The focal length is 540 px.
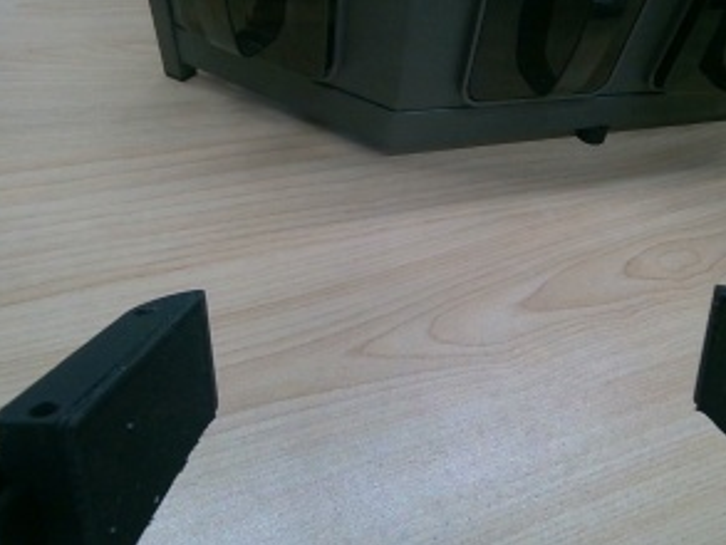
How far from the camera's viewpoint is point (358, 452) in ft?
0.51

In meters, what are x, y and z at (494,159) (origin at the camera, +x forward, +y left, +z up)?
(0.255, -0.063, 0.054)

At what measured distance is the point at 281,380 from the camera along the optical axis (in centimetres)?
16.8

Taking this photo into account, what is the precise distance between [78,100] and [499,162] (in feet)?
0.66

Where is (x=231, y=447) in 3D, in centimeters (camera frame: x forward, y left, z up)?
(15.3, 3.7, -4.9)

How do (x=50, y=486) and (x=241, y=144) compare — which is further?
(x=241, y=144)

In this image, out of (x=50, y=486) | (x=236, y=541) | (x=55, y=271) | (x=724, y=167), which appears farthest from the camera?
(x=724, y=167)

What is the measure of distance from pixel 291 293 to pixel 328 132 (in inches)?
3.96

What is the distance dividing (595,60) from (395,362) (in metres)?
0.15

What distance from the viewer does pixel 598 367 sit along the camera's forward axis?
180 millimetres

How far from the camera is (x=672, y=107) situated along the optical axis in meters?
0.28

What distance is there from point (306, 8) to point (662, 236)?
177mm

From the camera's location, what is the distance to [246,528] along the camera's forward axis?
138mm

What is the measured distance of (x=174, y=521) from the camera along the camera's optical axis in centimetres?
13.8

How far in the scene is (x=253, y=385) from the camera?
16.6cm

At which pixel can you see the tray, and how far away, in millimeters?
(469, 55), 214 millimeters

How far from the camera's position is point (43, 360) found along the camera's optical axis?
0.17 m
